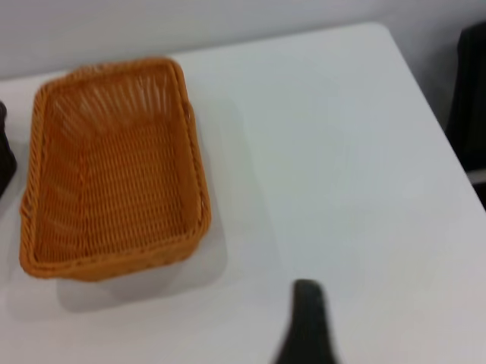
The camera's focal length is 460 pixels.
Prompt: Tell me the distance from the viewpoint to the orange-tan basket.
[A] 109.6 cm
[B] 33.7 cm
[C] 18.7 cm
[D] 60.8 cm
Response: D

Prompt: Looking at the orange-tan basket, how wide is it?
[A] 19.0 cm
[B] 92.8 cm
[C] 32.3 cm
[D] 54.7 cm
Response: A

